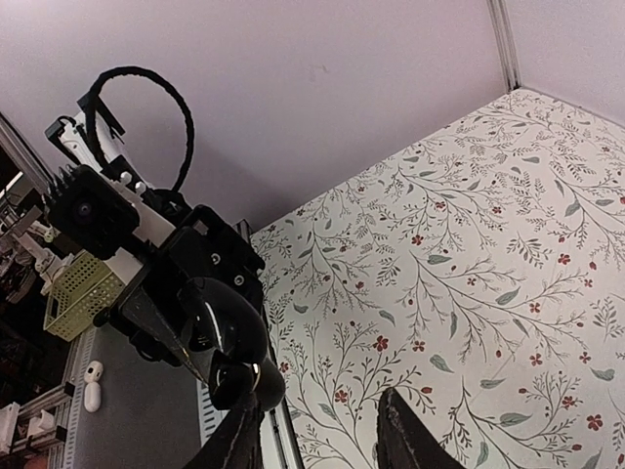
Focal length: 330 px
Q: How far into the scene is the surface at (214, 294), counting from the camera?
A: roughly 11.6cm
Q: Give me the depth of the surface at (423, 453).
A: roughly 5.8cm
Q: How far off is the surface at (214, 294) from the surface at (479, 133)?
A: roughly 61.2cm
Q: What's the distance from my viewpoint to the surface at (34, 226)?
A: roughly 90.9cm
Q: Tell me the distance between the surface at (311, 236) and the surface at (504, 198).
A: roughly 32.1cm
